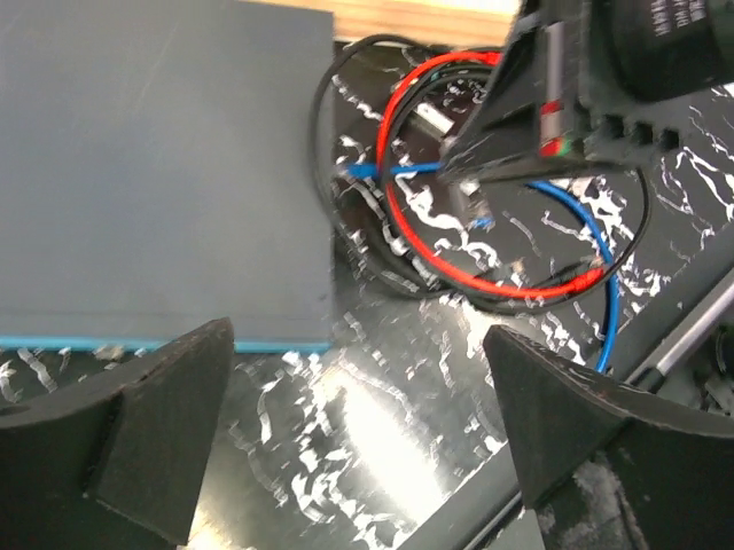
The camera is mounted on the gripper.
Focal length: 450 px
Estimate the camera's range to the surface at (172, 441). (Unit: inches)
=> 3.9 in
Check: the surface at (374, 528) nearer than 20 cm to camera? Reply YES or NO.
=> NO
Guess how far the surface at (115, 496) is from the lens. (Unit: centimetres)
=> 7.7 cm
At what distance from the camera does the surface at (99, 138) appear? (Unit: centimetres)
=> 31.8 cm
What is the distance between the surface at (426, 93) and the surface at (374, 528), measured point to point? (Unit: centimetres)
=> 37.8 cm
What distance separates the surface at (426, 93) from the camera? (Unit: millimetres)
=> 428 mm
